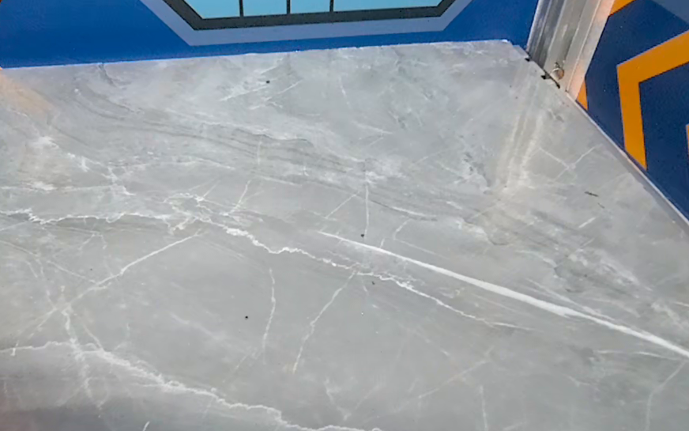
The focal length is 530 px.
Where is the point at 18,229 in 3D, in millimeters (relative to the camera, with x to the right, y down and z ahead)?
(-169, 7, 262)

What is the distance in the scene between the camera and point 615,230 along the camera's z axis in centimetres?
29.5

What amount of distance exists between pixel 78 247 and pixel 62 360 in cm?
6.6

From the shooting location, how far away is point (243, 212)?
0.284 metres

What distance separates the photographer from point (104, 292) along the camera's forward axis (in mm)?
237

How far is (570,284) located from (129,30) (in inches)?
14.12

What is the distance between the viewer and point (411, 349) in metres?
0.227

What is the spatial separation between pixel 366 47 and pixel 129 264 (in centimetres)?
26.6

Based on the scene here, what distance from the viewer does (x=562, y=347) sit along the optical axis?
0.235 m

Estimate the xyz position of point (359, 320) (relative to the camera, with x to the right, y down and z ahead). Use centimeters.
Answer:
(0.5, 4.5, 23.6)

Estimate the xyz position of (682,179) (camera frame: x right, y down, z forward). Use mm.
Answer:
(230, -21, 388)

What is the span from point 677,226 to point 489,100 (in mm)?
142

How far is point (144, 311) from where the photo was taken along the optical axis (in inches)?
9.08

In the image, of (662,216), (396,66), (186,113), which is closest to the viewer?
(662,216)

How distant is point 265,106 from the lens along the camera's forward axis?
0.366m

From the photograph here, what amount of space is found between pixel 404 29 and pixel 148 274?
0.316 m

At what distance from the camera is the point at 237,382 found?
20.8cm

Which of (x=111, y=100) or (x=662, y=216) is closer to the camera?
(x=662, y=216)

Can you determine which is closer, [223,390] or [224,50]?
[223,390]

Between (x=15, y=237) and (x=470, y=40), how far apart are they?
39.1 cm

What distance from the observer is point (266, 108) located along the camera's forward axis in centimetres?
36.3

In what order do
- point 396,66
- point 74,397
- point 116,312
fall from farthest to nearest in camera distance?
point 396,66 > point 116,312 > point 74,397

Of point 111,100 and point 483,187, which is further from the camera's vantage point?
point 111,100
